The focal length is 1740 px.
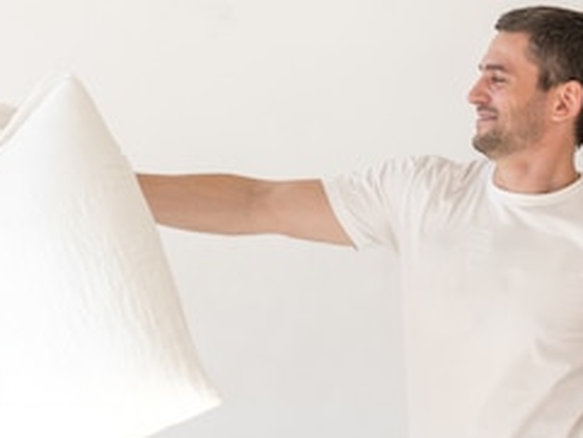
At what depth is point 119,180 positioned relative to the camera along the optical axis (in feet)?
8.80

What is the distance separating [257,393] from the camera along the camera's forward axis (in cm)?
381

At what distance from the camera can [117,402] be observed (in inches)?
99.9

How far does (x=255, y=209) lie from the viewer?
318 cm

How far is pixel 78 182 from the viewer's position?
8.63 ft

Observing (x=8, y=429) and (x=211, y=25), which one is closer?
(x=8, y=429)

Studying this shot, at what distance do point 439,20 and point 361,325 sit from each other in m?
0.67

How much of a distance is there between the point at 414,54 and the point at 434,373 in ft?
3.37

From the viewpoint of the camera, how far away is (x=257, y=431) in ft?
12.5

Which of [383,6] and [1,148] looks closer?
[1,148]

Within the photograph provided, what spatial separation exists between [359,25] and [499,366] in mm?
1130

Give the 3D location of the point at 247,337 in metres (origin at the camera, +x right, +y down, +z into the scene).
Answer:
(-0.10, 0.26, 3.80)

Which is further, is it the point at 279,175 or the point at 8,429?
the point at 279,175

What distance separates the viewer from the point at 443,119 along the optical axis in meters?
3.76

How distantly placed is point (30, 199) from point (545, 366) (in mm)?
885

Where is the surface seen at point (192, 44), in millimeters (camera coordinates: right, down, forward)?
(-216, -379, 3792)

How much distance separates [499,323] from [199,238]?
1072mm

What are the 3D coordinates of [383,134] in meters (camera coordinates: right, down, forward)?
(0.20, -0.18, 3.77)

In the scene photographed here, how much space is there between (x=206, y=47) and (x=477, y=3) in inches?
23.0

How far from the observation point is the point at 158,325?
8.47 ft

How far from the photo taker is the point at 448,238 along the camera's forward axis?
2975 mm
